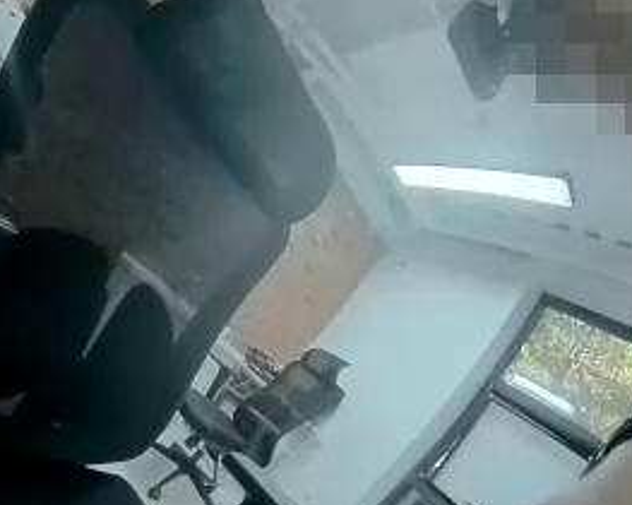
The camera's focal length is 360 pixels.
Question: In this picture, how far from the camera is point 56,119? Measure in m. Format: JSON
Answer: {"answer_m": 0.300}

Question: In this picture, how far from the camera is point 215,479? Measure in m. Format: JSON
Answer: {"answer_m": 1.729}

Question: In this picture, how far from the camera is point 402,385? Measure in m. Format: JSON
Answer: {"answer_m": 2.682}

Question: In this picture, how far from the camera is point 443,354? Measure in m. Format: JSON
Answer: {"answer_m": 2.726}

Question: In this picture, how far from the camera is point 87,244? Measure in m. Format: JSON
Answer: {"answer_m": 0.352}

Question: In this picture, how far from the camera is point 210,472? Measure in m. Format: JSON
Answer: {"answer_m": 1.729}

